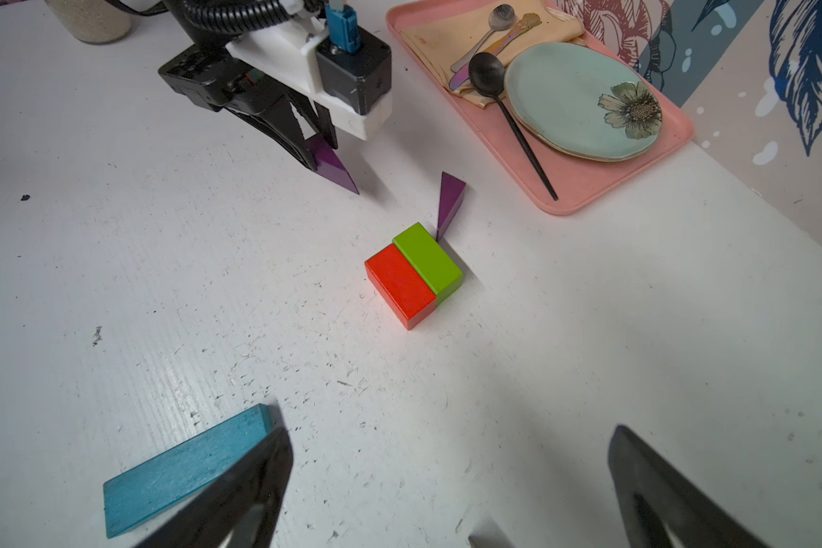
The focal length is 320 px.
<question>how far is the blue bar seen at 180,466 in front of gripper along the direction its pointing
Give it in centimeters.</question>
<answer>Approx. 6.1 cm.</answer>
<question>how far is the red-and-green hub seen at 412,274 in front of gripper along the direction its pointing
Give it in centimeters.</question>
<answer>Approx. 16.3 cm.</answer>
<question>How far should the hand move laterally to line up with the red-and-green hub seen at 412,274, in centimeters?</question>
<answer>3.4 cm left.</answer>
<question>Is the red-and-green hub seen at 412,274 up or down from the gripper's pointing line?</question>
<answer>Down.</answer>
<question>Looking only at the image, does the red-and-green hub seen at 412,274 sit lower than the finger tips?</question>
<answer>No.</answer>
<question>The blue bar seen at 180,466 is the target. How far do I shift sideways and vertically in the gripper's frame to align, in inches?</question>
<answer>6.8 in left and 4.3 in down.</answer>
